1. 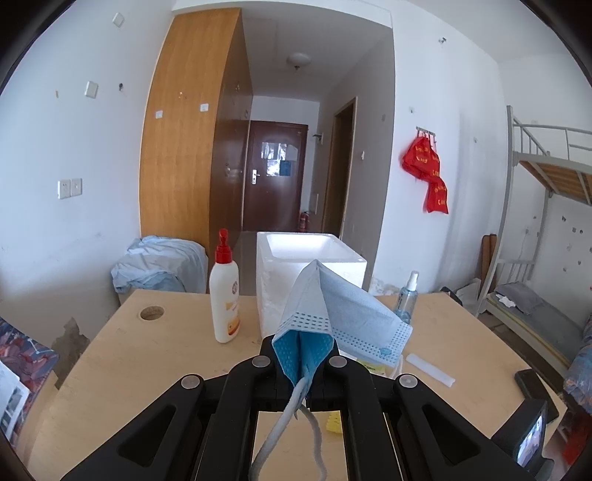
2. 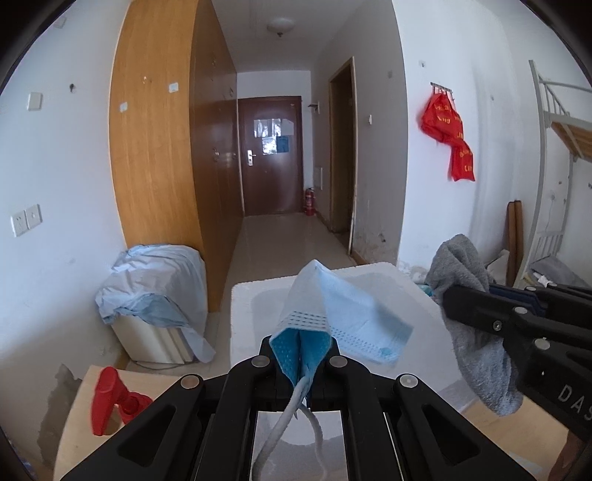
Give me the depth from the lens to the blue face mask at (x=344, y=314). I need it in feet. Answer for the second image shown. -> ~0.5 feet
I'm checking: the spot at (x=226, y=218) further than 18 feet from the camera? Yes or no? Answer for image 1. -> No
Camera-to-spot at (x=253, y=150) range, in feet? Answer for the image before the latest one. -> ~11.9 feet
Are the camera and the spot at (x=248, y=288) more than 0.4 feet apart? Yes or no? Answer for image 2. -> Yes
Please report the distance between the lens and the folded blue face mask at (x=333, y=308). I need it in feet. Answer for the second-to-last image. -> ~0.5 feet
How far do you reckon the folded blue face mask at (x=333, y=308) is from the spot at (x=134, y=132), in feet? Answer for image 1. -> ~5.7 feet
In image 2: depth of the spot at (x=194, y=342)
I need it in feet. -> ~3.4 feet
